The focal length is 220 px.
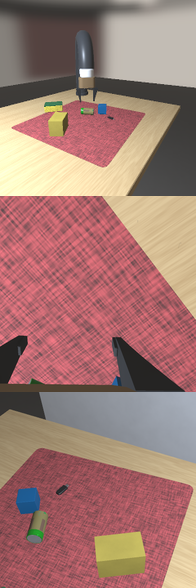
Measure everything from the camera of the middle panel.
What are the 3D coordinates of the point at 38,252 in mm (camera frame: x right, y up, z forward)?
(-52, 36, 186)

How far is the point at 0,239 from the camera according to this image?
18.2cm

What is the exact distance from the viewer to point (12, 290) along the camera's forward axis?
0.194 meters

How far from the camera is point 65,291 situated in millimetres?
196

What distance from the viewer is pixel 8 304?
0.649ft

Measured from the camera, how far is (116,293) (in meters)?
0.199

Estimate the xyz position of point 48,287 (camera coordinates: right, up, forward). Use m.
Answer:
(-0.045, 0.006, 0.195)

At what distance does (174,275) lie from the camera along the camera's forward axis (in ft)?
0.645

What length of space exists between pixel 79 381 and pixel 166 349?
0.312ft

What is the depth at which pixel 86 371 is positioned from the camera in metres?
0.221

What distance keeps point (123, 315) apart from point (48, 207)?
0.381ft

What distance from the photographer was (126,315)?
20.5 centimetres

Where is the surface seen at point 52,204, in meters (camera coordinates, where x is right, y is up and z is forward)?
(-0.038, 0.073, 0.176)

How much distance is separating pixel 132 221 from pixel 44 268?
8.6cm

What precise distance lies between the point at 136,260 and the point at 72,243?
58 mm

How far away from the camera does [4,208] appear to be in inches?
6.89
